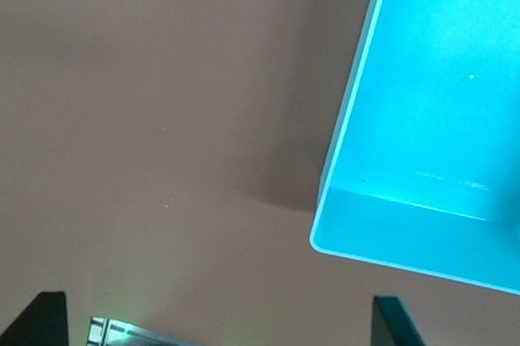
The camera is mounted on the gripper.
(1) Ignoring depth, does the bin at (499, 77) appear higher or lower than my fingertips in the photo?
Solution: In the photo, the bin at (499, 77) appears higher than the fingertips.
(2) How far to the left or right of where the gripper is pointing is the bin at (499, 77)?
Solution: For the bin at (499, 77): 24.3 cm right.
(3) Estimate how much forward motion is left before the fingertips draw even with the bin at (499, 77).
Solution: About 33.6 cm.
